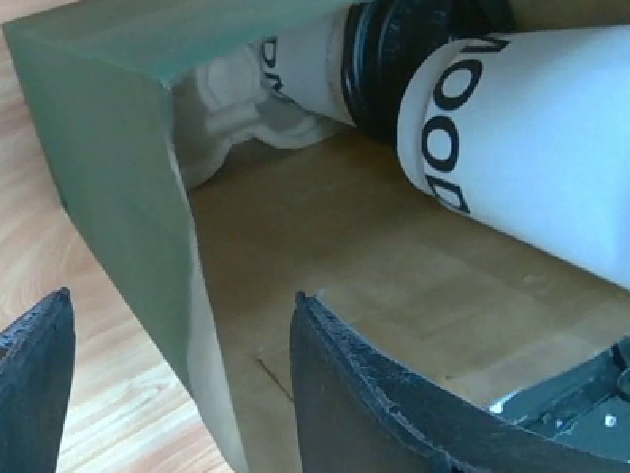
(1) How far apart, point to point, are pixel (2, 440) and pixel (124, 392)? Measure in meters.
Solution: Approximately 0.337 m
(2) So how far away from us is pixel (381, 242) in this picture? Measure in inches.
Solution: Approximately 11.7 in
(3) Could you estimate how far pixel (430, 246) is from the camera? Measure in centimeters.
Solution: Approximately 28.8 cm
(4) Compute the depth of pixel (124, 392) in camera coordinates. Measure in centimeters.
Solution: Approximately 40.2 cm
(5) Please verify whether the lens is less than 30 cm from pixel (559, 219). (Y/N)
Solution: Y
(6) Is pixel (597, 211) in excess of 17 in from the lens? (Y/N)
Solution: N
